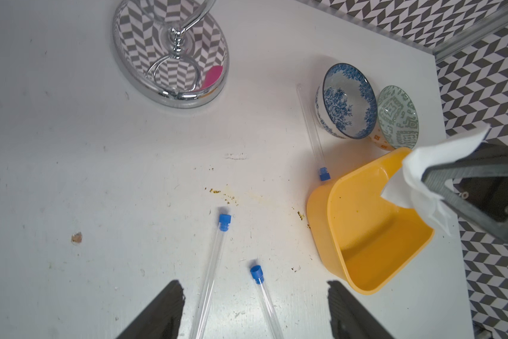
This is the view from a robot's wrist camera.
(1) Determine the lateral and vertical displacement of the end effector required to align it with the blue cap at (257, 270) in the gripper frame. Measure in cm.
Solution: right 2.3 centimetres; down 15.8 centimetres
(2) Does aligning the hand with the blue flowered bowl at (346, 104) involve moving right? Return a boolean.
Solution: true
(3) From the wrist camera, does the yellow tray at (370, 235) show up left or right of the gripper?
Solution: right
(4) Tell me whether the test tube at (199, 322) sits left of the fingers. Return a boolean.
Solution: true
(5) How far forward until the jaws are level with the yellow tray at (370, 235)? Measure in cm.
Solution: 22.2 centimetres
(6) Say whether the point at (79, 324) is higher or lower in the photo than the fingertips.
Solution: lower
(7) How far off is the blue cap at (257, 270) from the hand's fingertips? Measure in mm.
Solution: 206 millimetres
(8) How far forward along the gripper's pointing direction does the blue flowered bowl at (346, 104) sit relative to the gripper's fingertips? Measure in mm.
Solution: 324 millimetres
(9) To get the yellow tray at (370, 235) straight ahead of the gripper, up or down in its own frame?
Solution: down
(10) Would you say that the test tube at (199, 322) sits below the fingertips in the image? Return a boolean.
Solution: true
